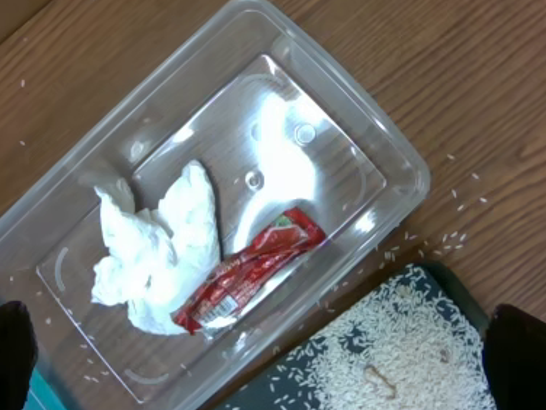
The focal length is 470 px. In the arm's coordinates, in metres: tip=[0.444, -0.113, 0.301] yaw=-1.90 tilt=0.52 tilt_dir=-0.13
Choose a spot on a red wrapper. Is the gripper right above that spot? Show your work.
Red wrapper: pixel (292, 236)
Spot straight below the gripper: (298, 227)
Offset right in the picture: about -0.004 m
Offset up in the picture: about -0.007 m
Picture right, in the arm's axes = (cos(yaw), sin(yaw)) = (cos(-1.90), sin(-1.90)) = (-0.323, -0.946)
Picture up, in the arm's axes = (-sin(yaw), cos(yaw)) = (0.946, -0.323)
Move = offset right * picture right + offset up * picture up = -0.004 * (-0.323, -0.946) + (-0.007) * (0.946, -0.323) = (-0.005, 0.006) m
New position = tip + move = (0.444, -0.113) + (-0.005, 0.006) = (0.439, -0.107) m
Length of the move = sqrt((-0.005)^2 + 0.006^2) = 0.008 m
Lined up (within 0.02 m)? 0.008 < 0.02, so yes
